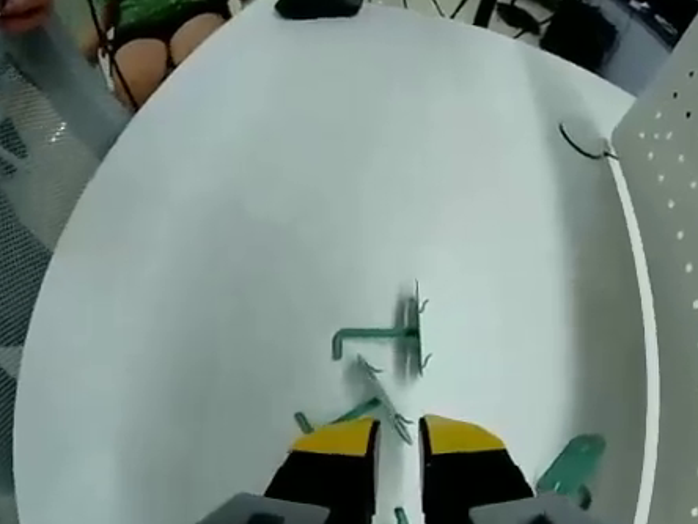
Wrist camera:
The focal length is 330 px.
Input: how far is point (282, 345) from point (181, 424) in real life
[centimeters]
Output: They're about 6.7 centimeters apart.
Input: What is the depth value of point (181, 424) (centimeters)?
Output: Approximately 13.4 centimeters.
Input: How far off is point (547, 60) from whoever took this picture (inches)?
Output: The camera is 12.0 inches from point (547, 60).
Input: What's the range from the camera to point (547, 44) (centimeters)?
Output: It's 174.5 centimeters away.
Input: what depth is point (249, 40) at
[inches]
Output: Maybe 10.8 inches.
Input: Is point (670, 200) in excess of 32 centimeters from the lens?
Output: no
